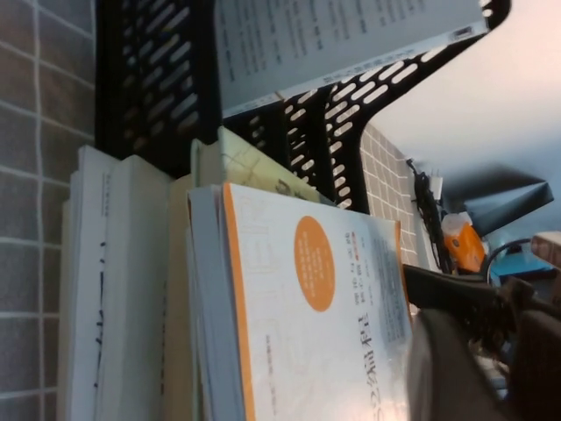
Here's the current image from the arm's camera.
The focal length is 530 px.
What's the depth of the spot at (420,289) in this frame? Around 471 mm.
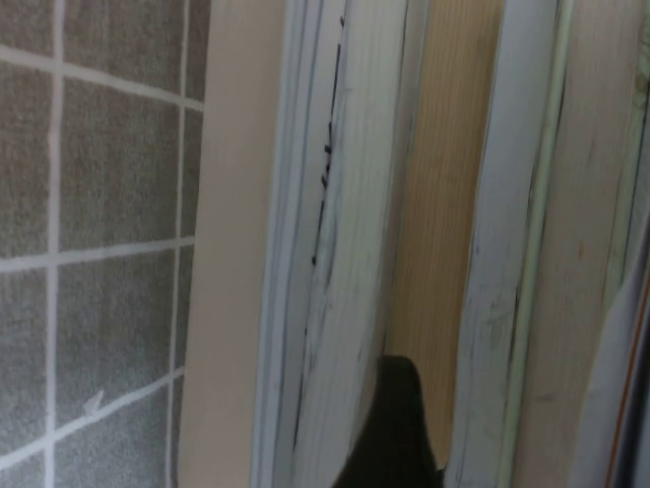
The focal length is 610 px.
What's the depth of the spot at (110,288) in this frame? Around 154 mm.
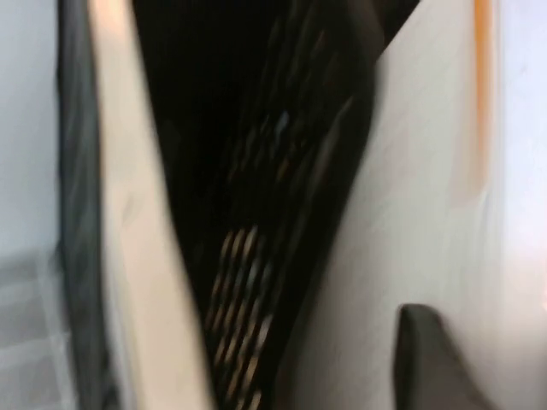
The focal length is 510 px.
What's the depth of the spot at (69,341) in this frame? Around 390 mm.
